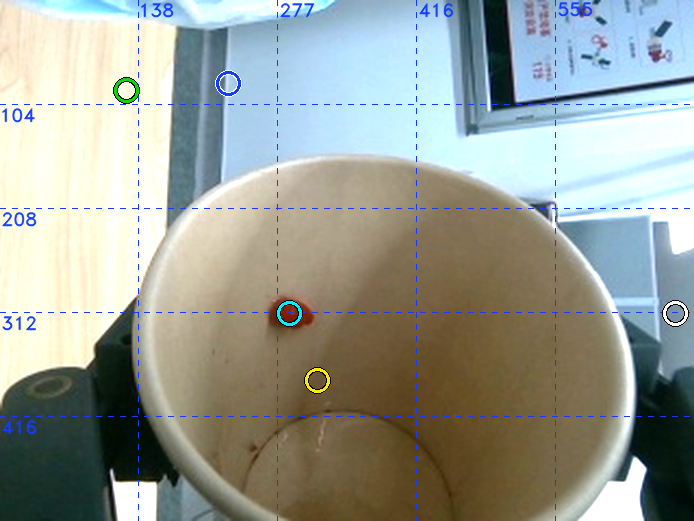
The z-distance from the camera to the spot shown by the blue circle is 169 centimeters.
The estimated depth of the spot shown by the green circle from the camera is 42 centimeters.
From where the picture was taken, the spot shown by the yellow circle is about 13 centimeters away.
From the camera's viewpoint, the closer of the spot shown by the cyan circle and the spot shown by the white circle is the spot shown by the cyan circle.
